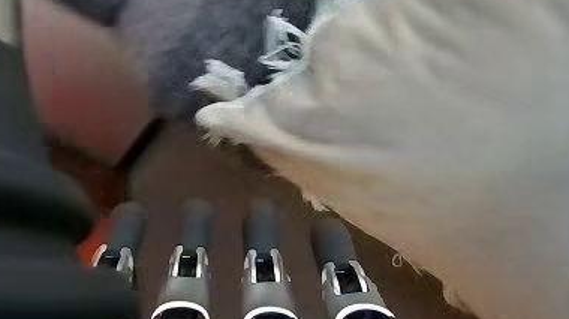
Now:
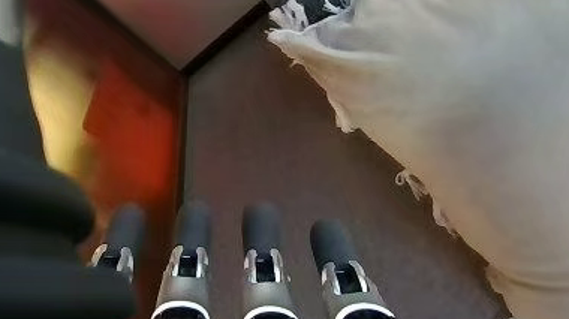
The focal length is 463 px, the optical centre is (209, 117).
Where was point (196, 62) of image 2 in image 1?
[129, 150]
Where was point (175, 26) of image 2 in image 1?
[98, 117]
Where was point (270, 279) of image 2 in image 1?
on the gripper
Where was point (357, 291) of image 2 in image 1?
on the gripper
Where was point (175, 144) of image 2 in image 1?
hidden
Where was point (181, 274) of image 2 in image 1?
on the gripper
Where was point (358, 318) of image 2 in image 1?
on the gripper
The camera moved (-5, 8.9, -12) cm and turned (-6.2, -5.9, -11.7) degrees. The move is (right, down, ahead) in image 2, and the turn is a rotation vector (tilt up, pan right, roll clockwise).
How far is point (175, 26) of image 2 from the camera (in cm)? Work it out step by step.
In image 1: (98, 117)
Lens distortion: small
Corrected for the turn = (98, 117) rotated by (6.2, 5.9, 11.7) degrees = (154, 50)
Shift in y = 50 − 26 = 24 px
Pixels from centre = 50 − 117 = -67 px
Depth = (focal length × move down − pixels from centre × move ahead) ÷ shift = (463 × 8.9 − (-67) × (-12)) ÷ 24 = (4120.7 − 804) ÷ 24 = 3316.7 ÷ 24 = 138.2 cm
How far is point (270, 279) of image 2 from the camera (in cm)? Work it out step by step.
In image 1: it moves with the camera, so can't triangulate
Depth ≈ 13.4 cm
